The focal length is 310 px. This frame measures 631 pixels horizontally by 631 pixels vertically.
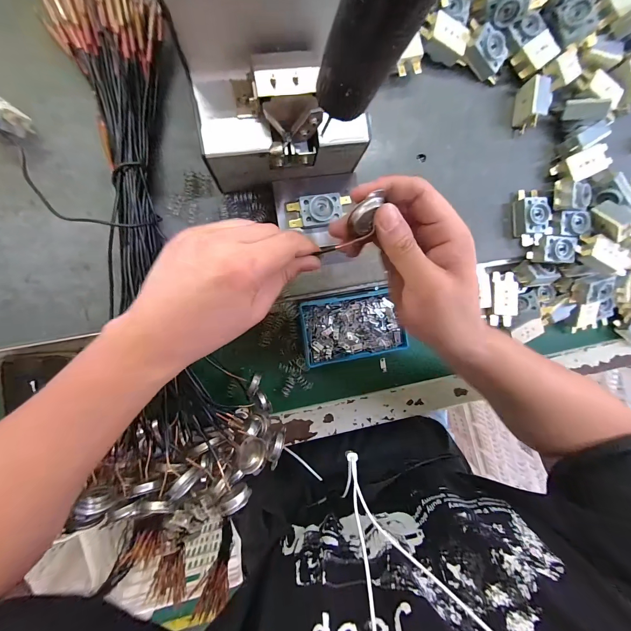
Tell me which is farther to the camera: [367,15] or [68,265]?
[68,265]

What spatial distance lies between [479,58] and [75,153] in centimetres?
39.8

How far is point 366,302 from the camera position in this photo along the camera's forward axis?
13.27 inches

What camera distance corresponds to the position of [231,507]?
229 mm

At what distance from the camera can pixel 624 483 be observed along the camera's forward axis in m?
0.250

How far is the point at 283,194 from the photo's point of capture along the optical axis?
284 mm

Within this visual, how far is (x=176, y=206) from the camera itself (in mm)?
292

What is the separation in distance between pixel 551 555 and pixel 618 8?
487 millimetres

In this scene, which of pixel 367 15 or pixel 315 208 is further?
pixel 315 208

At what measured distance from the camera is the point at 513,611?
0.609 ft

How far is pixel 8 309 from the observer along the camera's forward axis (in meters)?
0.277

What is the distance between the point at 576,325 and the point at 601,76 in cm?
26.8

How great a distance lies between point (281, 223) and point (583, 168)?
0.321 meters

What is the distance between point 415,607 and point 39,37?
530 millimetres

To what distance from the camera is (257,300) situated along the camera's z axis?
21.1 cm

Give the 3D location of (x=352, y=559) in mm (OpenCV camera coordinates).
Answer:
(28, 184, 232)

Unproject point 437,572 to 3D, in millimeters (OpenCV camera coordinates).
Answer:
(87, 184, 219)

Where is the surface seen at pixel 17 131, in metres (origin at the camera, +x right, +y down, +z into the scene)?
(-0.248, -0.153, 0.256)

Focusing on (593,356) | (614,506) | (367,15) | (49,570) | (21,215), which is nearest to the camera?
(367,15)

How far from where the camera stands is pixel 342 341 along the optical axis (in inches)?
13.36

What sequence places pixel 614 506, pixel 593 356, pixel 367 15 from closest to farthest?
pixel 367 15 → pixel 614 506 → pixel 593 356

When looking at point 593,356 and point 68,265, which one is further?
point 593,356

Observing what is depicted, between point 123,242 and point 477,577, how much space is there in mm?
373
